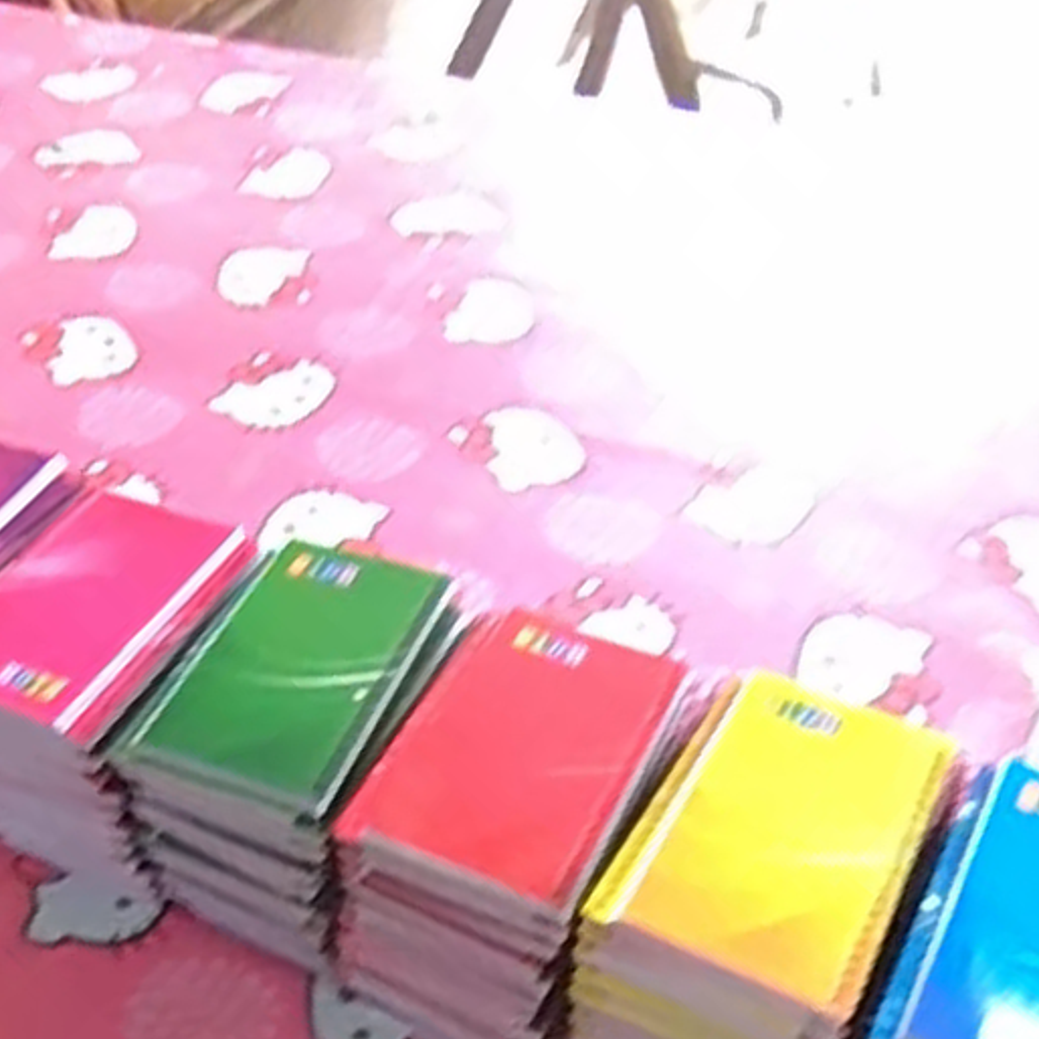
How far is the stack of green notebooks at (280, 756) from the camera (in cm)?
61.7
